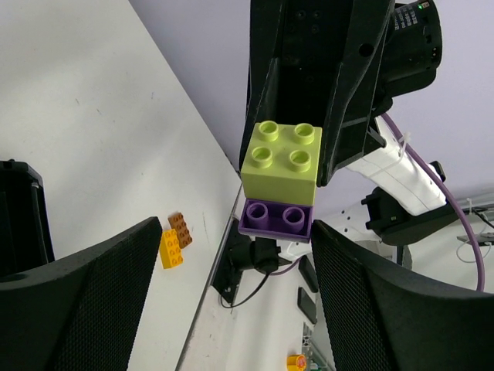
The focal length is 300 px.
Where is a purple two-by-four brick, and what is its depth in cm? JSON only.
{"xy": [268, 219], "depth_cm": 13.8}
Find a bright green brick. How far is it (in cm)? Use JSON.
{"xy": [279, 173], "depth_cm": 12.2}
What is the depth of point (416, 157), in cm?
39.0
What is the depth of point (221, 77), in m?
0.715
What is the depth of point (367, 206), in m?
0.516
